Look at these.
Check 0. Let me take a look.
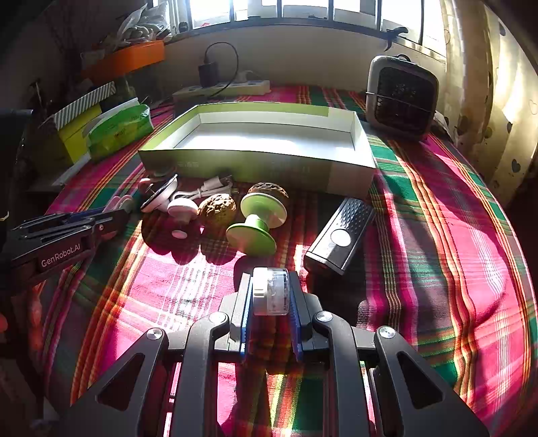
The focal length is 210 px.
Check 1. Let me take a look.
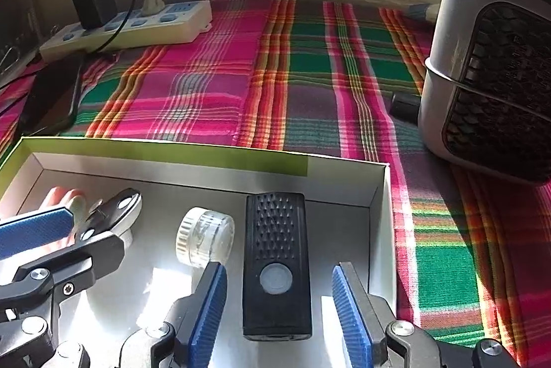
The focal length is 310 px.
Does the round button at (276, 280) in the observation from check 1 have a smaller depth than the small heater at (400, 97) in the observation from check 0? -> Yes
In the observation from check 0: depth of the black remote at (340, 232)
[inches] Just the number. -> 5.0
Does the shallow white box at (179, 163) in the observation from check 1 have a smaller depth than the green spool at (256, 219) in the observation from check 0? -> No
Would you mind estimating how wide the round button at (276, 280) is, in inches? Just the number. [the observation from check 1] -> 0.5
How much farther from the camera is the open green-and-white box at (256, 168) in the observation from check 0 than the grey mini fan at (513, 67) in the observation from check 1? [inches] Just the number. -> 2.6
